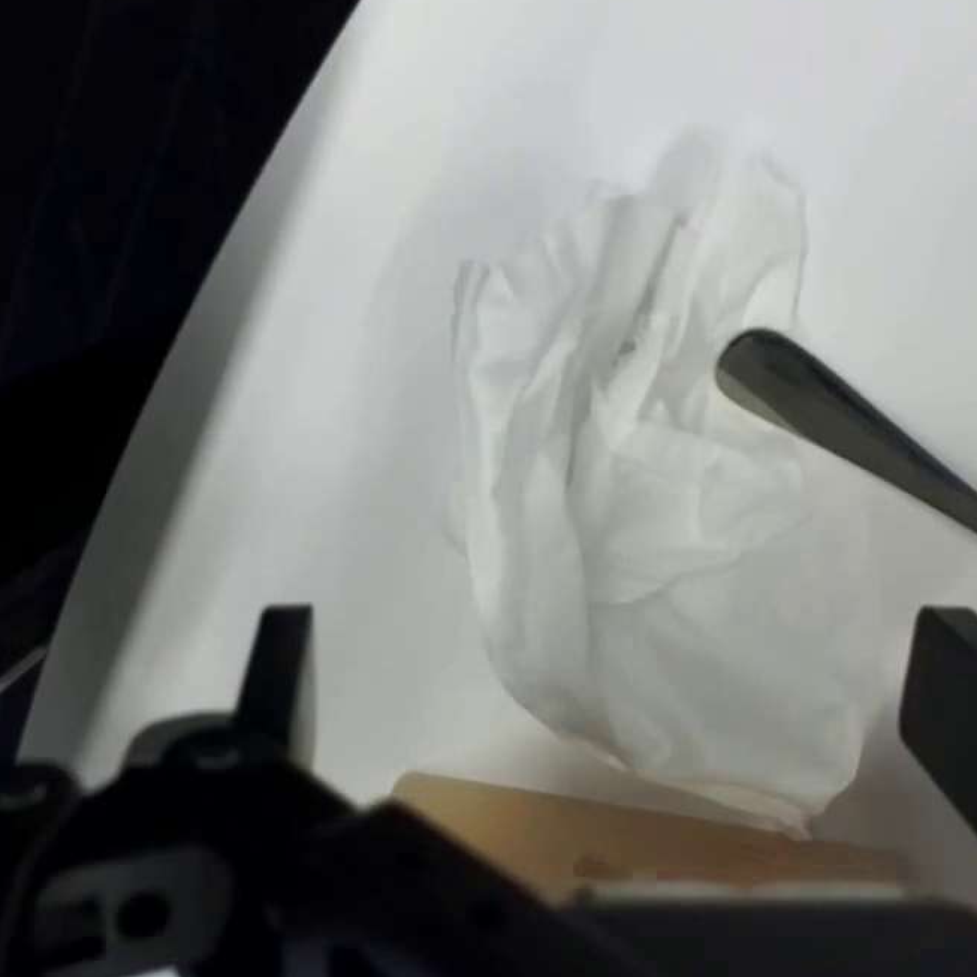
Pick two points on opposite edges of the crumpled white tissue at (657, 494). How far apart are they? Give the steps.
True span: about 8.2 cm
Edges: (455, 530), (805, 469)
Span in the image = sqrt((805 - 455)^2 + (530 - 469)^2) = 355 px
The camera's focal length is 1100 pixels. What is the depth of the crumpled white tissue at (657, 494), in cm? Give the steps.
Depth = focal length * true span / span in the image = 1100 * 8.2 / 355 = 25.4 cm
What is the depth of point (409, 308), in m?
0.270
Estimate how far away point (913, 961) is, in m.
0.089
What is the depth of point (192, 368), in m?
0.291
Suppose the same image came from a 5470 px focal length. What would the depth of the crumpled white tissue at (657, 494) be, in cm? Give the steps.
Depth = focal length * true span / span in the image = 5470 * 8.2 / 355 = 126.3 cm
